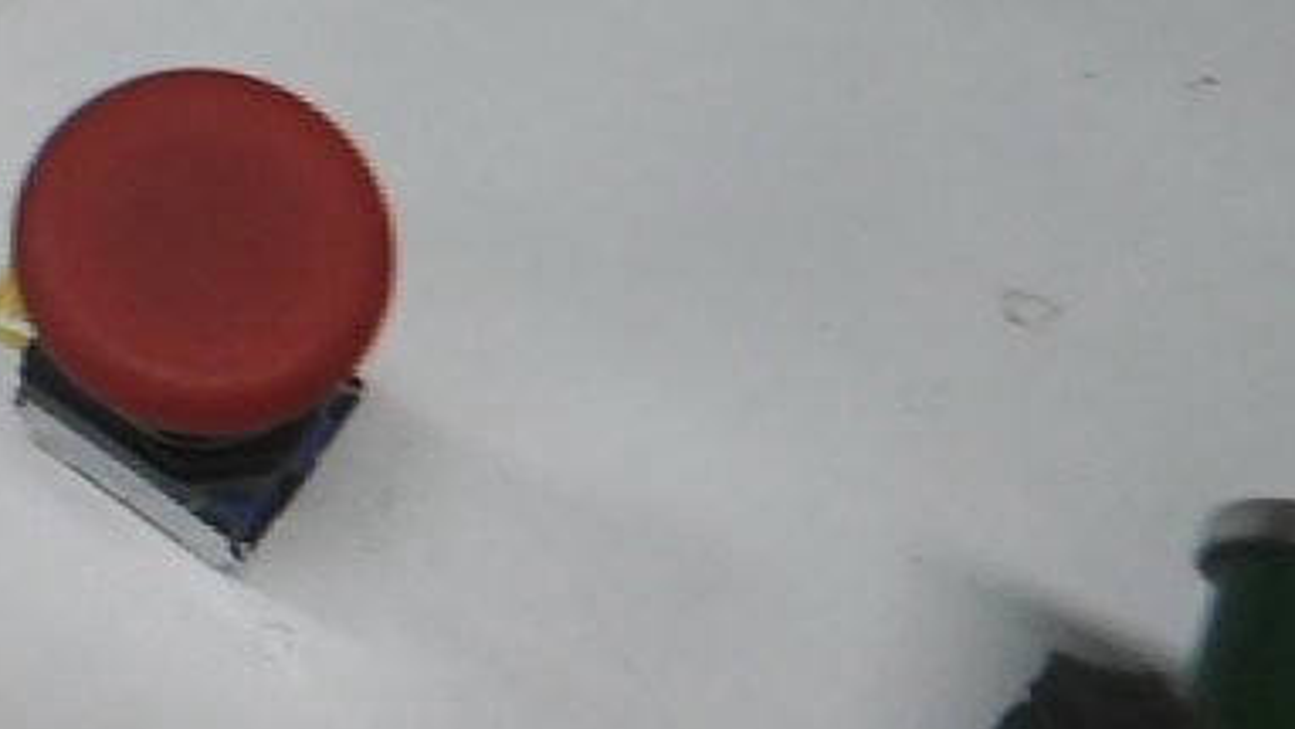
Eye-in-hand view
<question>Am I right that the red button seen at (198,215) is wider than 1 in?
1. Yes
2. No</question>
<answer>1. Yes</answer>
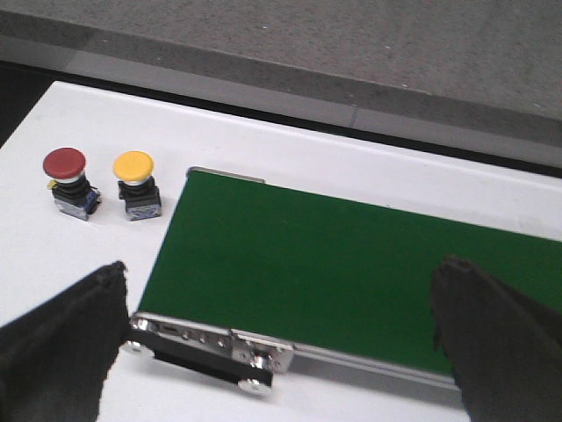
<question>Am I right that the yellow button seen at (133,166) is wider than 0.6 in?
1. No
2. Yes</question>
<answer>2. Yes</answer>
